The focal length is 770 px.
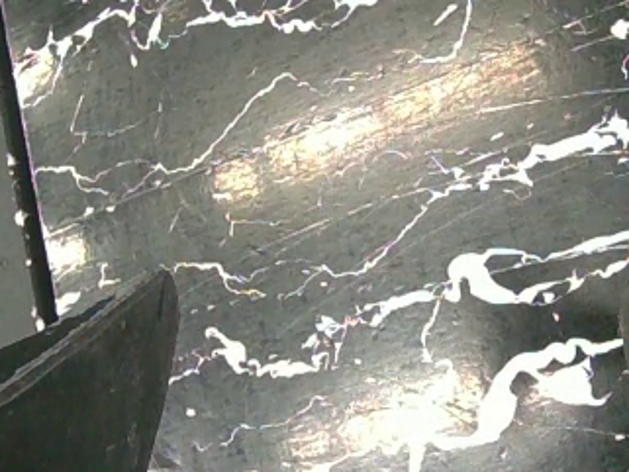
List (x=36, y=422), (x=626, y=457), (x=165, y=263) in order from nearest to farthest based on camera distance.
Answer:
(x=36, y=422), (x=626, y=457), (x=165, y=263)

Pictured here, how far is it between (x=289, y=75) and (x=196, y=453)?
154mm

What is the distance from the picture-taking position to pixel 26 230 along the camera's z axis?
358mm

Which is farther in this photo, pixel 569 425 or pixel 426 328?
pixel 426 328

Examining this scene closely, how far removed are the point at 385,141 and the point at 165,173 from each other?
0.098 metres

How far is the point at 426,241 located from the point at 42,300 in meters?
0.175

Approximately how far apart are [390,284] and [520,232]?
5.2 centimetres

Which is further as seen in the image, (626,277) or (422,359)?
(422,359)

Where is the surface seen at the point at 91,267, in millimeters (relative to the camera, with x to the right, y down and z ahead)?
(-94, 13, 342)

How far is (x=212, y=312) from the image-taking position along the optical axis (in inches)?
12.41

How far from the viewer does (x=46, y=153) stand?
0.358m

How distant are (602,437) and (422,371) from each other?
6.6 cm

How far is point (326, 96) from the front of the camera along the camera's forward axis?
0.301 meters

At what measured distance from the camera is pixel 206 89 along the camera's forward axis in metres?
0.325

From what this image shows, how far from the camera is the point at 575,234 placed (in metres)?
0.257

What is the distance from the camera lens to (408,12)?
0.949 feet

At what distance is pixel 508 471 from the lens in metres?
0.261

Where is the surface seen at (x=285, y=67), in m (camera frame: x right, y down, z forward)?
(-0.011, -0.068, 0.310)

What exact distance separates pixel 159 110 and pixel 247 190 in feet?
0.187

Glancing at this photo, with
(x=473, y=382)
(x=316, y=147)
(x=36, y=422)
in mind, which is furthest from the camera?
(x=316, y=147)

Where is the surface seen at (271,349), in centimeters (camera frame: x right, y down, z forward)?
(-1.6, 4.3, 30.3)

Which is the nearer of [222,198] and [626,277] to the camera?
[626,277]

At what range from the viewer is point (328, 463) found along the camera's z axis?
0.948 feet
